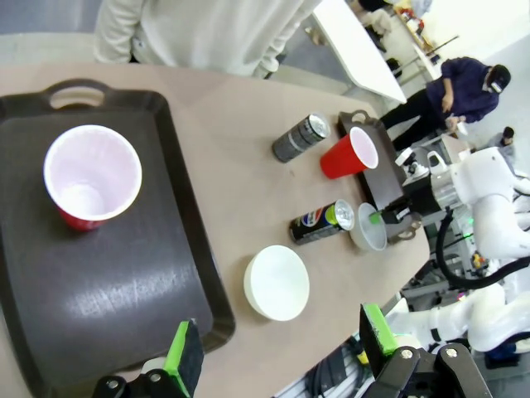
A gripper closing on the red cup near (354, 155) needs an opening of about 7.8cm.
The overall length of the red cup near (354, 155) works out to 13.0cm.
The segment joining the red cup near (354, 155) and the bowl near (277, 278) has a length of 30.7cm.
